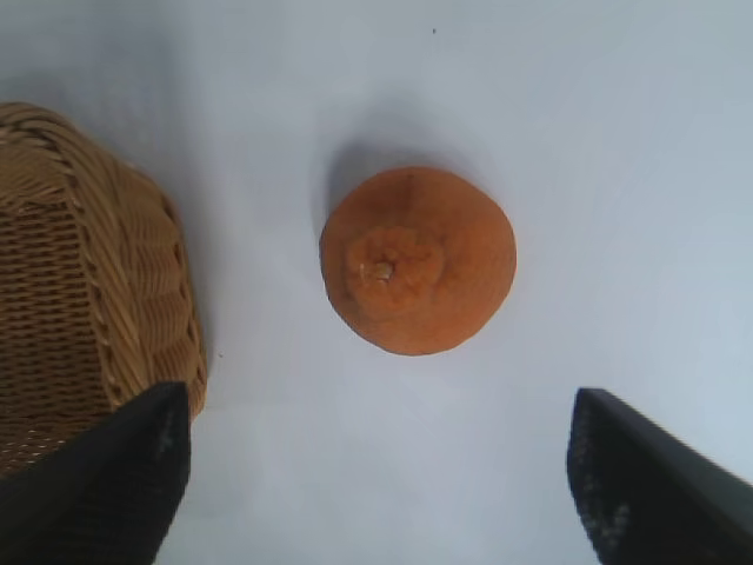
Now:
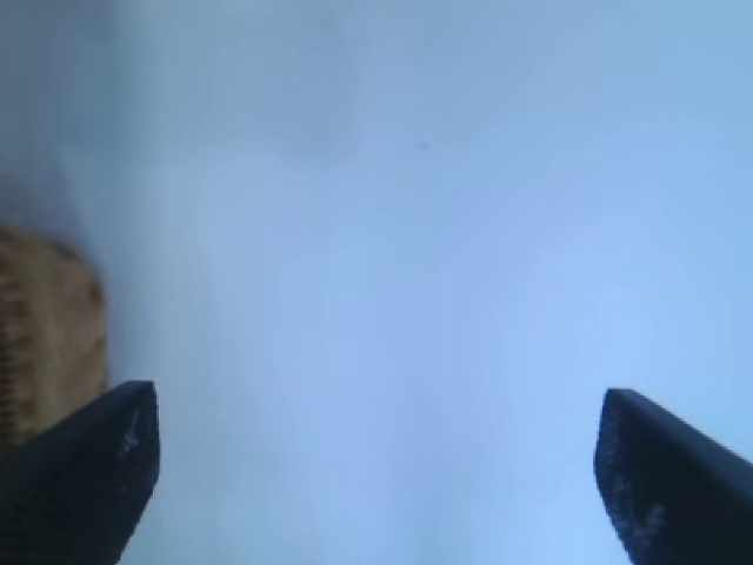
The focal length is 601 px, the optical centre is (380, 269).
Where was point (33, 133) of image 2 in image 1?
[136, 57]
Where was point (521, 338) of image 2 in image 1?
[605, 201]
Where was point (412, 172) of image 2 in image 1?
[469, 37]
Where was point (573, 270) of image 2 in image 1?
[658, 117]
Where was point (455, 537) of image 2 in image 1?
[554, 428]
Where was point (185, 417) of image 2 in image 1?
[276, 308]
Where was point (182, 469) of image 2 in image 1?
[278, 359]
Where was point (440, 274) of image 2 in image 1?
[508, 141]
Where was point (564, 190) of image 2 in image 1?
[637, 29]
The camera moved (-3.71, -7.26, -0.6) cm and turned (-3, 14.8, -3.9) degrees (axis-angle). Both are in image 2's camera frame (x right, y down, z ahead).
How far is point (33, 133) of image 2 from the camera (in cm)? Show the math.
Same point in image 1: (136, 57)
Lens distortion: small
With the camera's turn undone = (136, 57) rotated by (3, -14.8, 3.9) degrees = (-60, -41)
Parallax in y = -41 - 133 = -174 px
Pixels from centre = -41 - 269 = -310 px
Depth = (focal length * move down - pixels from centre * move ahead) / parallax = (601 * (-7.26) - (-310) * (-0.6)) / (-174) = (-4363.26 - 186) / (-174) = -4549.26 / (-174) = 26.1 cm
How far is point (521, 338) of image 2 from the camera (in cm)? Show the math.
Same point in image 1: (605, 201)
Lens distortion: small
With the camera's turn undone = (605, 201) rotated by (3, -14.8, 3.9) degrees = (446, 183)
Parallax in y = 183 - 338 = -155 px
Pixels from centre = 183 - 269 = -86 px
Depth = (focal length * move down - pixels from centre * move ahead) / parallax = (601 * (-7.26) - (-86) * (-0.6)) / (-155) = (-4363.26 - 51.6) / (-155) = -4414.86 / (-155) = 28.5 cm
